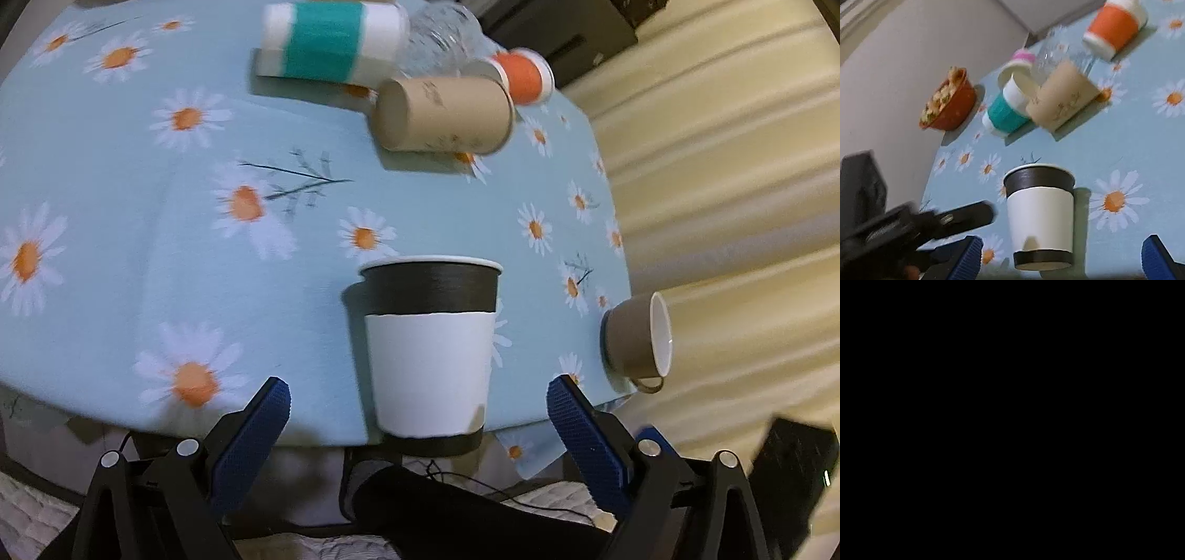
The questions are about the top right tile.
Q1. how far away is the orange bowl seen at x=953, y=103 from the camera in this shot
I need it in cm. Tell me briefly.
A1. 59.3 centimetres.

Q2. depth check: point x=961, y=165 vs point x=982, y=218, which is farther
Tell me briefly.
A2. I think point x=961, y=165.

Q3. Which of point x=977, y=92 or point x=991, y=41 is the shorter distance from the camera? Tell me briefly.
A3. Should be point x=977, y=92.

